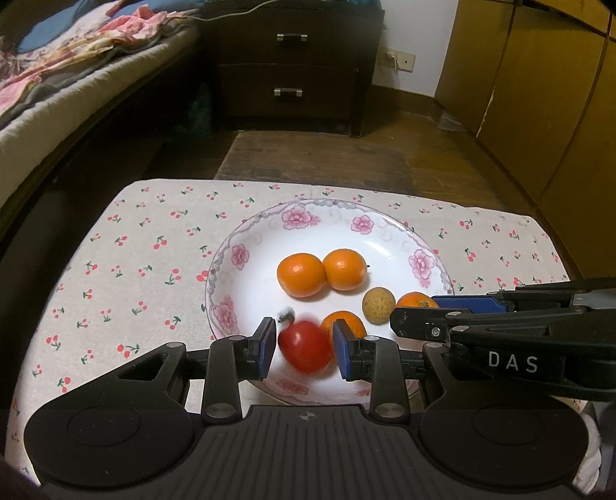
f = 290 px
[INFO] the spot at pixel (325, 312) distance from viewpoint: 0.218 meters.
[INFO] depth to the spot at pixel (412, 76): 1.120 meters.
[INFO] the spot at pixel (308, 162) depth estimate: 0.386 meters.
